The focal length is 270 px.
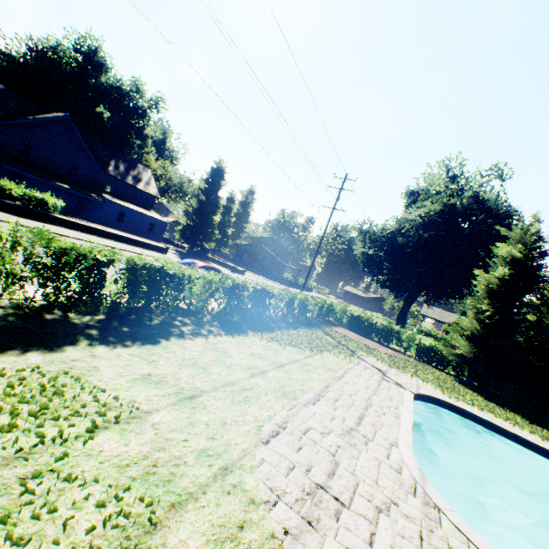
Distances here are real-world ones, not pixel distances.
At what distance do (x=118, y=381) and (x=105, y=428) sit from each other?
124 cm

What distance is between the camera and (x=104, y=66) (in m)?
45.9

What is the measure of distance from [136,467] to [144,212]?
4363cm

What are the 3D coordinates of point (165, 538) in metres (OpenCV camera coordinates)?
(-1.07, 2.61, 2.72)

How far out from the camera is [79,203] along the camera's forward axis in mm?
37875

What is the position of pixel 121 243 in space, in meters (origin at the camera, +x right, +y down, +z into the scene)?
(-13.22, -2.70, 23.70)

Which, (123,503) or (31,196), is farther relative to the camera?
(31,196)

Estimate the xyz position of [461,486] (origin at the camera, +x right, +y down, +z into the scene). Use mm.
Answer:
(7778, 8810, 11391)

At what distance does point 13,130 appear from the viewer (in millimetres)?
30359

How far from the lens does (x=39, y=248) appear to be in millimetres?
5699

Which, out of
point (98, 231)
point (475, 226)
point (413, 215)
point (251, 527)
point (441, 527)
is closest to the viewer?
point (251, 527)

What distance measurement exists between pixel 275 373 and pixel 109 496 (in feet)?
17.8

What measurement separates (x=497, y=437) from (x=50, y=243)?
664 inches

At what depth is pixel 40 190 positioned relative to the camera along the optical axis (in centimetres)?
3397

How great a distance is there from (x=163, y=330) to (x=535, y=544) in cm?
1432

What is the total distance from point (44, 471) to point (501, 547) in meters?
12.9

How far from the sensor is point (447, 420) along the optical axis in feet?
40.2

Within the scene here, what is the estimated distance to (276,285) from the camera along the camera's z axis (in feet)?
158

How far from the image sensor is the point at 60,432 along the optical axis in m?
3.39

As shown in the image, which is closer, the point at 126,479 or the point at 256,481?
the point at 126,479

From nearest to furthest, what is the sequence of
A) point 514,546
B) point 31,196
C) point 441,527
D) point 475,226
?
point 441,527 → point 514,546 → point 31,196 → point 475,226

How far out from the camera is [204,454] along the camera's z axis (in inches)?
156
